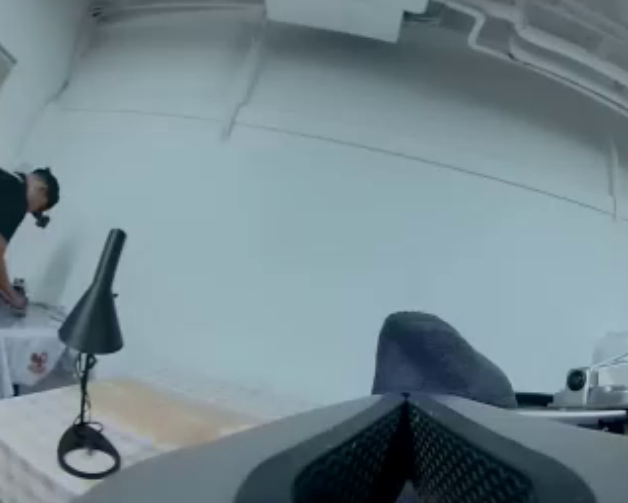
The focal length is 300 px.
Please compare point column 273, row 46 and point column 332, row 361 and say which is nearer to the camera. Point column 332, row 361, by the look of it.
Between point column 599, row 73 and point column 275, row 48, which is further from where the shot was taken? Point column 275, row 48, by depth.
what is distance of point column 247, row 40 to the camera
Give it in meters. Approximately 1.95 meters.
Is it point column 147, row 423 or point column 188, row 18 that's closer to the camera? That's point column 147, row 423.
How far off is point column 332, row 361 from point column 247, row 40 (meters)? I'd say 2.20 meters.
